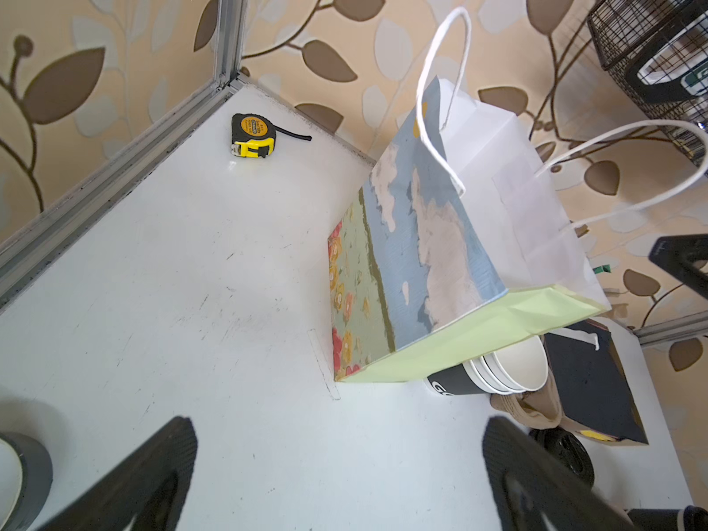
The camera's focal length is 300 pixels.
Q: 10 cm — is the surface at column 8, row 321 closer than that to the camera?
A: No.
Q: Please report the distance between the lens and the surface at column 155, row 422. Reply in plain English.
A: Seen from the camera, the surface at column 155, row 422 lies at a depth of 27.8 cm.
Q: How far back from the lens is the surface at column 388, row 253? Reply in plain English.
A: From the lens, the surface at column 388, row 253 is about 30.8 cm away.
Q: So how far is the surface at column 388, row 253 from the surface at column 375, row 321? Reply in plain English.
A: The real-world distance between the surface at column 388, row 253 and the surface at column 375, row 321 is approximately 6.7 cm.
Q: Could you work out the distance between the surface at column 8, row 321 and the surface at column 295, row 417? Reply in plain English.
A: Going straight from the surface at column 8, row 321 to the surface at column 295, row 417 covers 28.9 cm.
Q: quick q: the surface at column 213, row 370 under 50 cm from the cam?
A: Yes.
